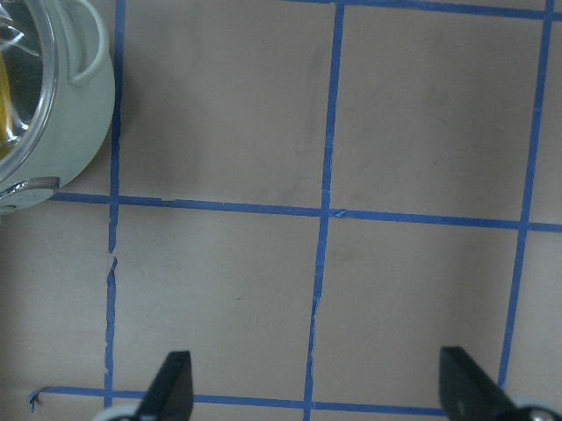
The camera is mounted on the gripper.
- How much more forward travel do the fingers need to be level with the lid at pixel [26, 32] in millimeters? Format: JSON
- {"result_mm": 272}
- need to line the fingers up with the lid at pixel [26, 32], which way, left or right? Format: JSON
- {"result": "left"}
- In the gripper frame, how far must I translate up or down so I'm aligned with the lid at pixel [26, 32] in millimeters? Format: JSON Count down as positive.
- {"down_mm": -213}
